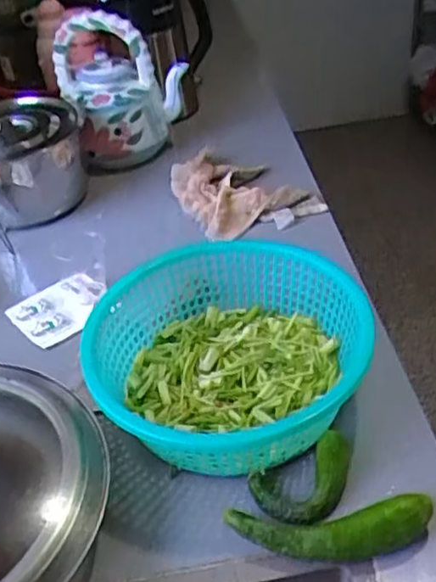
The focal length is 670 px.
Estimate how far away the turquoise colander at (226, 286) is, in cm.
67.5
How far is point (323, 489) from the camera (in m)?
0.584
